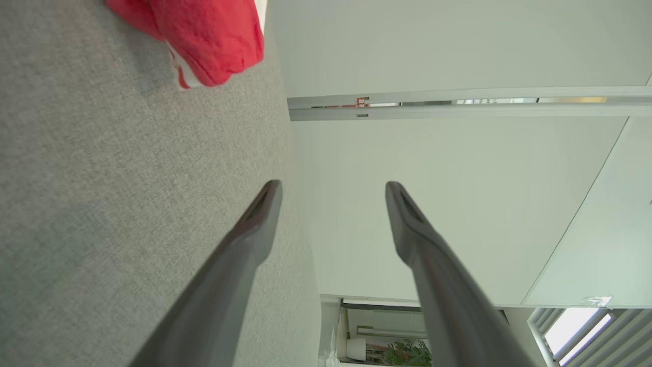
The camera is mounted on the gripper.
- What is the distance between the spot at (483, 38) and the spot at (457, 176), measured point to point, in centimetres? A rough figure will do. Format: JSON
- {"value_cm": 40}
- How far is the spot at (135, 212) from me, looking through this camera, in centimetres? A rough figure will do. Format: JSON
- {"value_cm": 14}
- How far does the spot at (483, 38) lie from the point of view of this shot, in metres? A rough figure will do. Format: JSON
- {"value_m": 0.59}
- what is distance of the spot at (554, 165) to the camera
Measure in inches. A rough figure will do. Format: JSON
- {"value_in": 29}
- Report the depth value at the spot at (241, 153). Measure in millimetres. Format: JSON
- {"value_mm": 244}
